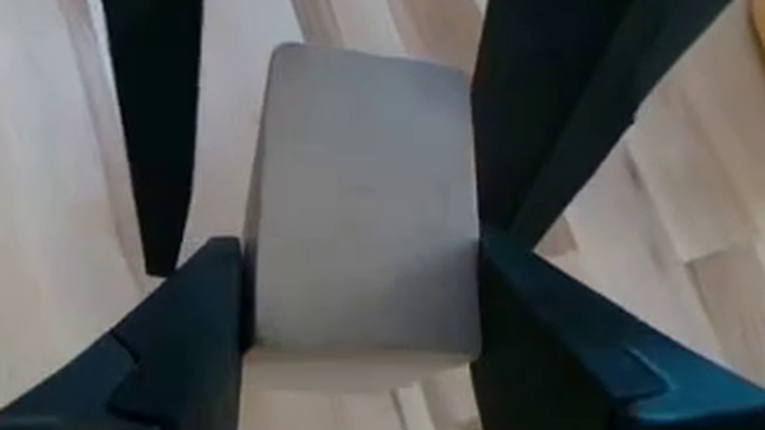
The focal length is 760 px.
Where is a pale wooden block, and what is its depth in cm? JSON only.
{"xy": [364, 189], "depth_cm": 11.0}
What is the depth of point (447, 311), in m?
0.104
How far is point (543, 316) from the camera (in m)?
0.078
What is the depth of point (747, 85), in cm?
37.2
